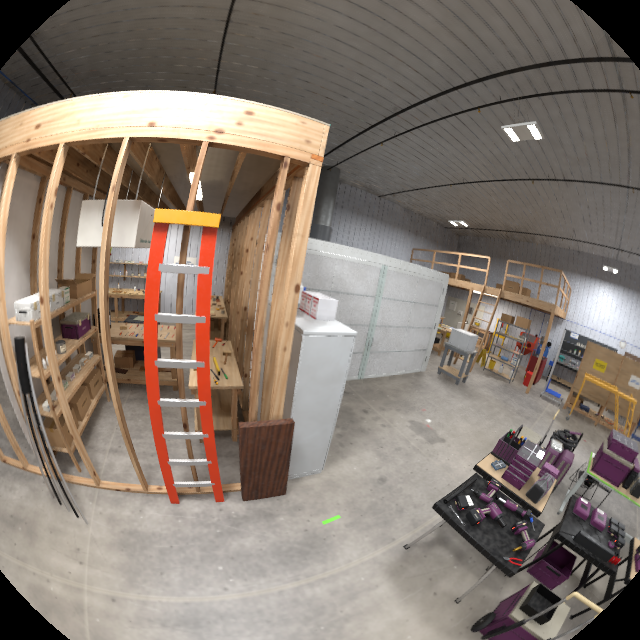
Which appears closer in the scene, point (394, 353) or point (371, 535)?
point (371, 535)

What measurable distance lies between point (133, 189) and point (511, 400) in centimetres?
885.6

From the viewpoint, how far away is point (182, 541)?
120.1 centimetres

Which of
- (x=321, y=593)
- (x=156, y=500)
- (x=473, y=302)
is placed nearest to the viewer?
(x=321, y=593)

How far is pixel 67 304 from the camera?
1.516 m

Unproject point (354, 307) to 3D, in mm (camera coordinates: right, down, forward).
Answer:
(642, -233, 4521)

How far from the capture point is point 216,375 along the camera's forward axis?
2.536 m

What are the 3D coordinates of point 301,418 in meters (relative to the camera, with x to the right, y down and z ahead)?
(-0.166, 0.882, 2.069)

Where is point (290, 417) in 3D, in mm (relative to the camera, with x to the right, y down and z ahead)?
(-259, 855, 2023)

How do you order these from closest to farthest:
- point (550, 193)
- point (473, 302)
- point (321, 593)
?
point (321, 593)
point (550, 193)
point (473, 302)

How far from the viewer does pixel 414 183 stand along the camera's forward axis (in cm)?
632.6

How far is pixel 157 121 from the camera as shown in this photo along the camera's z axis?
918 mm

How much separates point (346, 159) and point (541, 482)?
713.2 cm

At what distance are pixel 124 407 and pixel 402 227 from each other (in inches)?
414.25

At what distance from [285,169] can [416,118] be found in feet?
12.228

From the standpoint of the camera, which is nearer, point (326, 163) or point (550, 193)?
point (550, 193)

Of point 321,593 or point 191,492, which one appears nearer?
point 321,593

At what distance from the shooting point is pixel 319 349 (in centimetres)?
194.3

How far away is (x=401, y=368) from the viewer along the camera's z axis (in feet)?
18.421

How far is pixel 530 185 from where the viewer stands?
143.85 inches

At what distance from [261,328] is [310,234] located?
5872mm

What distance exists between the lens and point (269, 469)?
1.868 metres

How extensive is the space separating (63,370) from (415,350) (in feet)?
21.924
